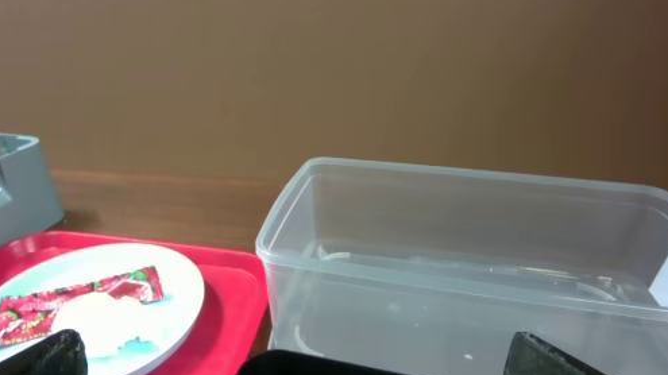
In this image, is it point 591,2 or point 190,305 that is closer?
point 190,305

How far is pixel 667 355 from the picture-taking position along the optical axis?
265 millimetres

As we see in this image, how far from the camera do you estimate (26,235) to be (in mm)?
439

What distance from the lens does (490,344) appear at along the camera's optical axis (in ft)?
0.920

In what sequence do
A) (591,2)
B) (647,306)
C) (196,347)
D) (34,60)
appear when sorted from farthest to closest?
1. (34,60)
2. (591,2)
3. (196,347)
4. (647,306)

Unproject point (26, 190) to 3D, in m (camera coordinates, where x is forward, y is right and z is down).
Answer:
(0.458, -0.344, 0.004)

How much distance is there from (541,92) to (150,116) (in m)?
0.515

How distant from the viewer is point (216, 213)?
53.4 cm

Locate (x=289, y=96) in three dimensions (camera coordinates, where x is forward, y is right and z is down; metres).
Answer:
(0.578, -0.060, -0.120)

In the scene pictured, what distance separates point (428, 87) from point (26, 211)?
0.495 metres

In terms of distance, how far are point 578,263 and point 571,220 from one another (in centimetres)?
5.0

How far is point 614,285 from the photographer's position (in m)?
0.420

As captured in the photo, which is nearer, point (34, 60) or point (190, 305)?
point (190, 305)

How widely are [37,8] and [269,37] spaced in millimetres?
324

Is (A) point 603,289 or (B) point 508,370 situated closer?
(B) point 508,370

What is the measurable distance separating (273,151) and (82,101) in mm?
290

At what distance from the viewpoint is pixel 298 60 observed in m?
0.557

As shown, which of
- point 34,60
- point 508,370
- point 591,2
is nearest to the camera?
point 508,370

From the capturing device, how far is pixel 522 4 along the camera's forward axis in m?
0.510

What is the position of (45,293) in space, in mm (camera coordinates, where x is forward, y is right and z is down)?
(361, -254, 93)

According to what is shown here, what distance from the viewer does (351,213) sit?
17.47 inches

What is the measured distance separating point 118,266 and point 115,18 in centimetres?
34.6

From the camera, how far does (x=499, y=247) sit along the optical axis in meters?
0.435
